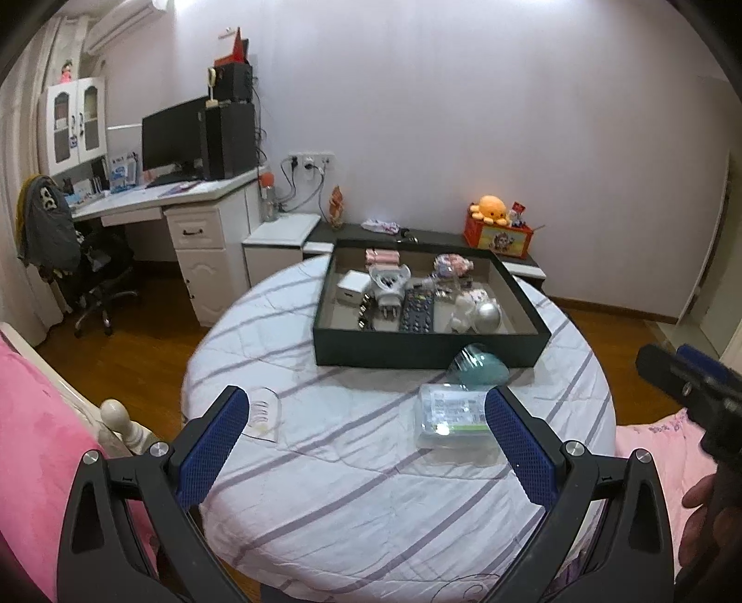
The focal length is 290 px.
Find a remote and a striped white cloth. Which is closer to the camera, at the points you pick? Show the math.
Remote: pixel (418, 300), depth ~ 40.2 cm
Striped white cloth: pixel (336, 511), depth ~ 18.4 cm
Comparison: 18.4 < 40.2
Closer to the camera: striped white cloth
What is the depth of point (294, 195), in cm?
147.5
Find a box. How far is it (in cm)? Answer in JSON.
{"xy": [519, 342], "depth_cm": 29.1}
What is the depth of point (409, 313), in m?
0.375
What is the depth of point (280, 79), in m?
1.088
